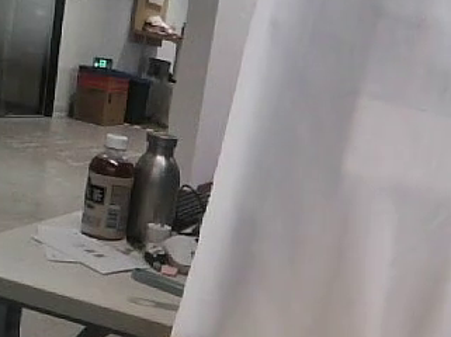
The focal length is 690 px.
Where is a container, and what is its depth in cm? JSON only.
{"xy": [110, 181], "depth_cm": 102.5}
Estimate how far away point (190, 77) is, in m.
3.223
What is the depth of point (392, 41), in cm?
62.6
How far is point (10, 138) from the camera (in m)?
5.076
